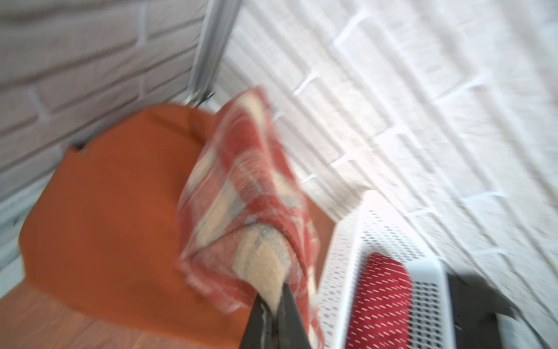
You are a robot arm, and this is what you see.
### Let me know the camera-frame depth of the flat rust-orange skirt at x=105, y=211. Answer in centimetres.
It's roughly 22.8 centimetres from the lens.

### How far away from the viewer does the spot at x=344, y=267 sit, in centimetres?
That's 30.0 centimetres.

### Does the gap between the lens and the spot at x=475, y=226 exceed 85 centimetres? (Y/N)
N

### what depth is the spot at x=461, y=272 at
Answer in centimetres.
It's 42.9 centimetres away.

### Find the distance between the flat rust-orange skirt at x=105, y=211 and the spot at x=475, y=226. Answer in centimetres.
~57.3 centimetres

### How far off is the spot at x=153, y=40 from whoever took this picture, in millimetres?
Its depth is about 233 millimetres.

